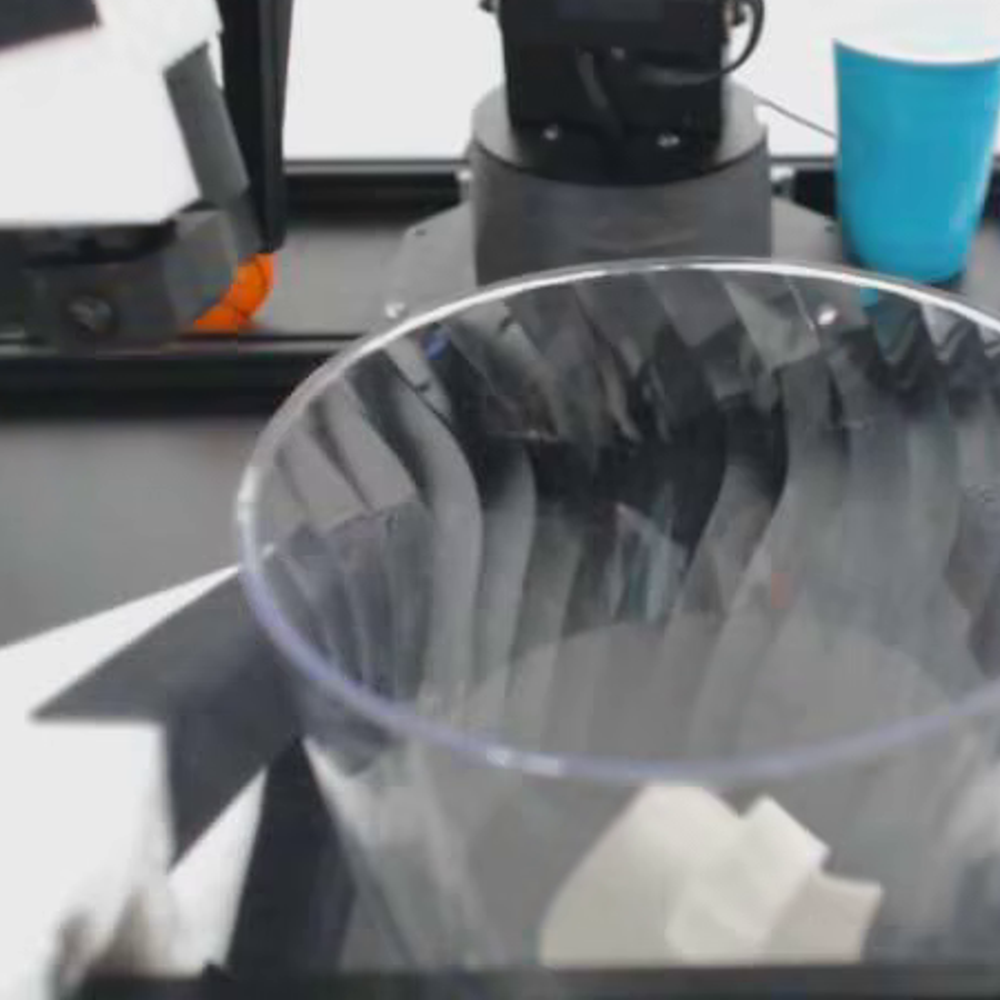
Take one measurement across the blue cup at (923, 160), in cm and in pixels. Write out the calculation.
Physical size: about 6.7 cm
Edge pixels: (839, 154), (989, 166)
Size in the image = sqrt((989 - 839)^2 + (166 - 154)^2) = 150 px
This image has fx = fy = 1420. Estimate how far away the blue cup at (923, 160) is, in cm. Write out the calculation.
Depth = focal length * physical size / size in the image = 1420 * 6.7 / 150 = 63.4 cm
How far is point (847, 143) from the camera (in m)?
0.636
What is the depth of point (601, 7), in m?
0.503
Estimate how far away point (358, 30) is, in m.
0.765
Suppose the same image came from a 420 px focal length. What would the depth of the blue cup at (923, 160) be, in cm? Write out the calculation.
Depth = focal length * physical size / size in the image = 420 * 6.7 / 150 = 18.8 cm
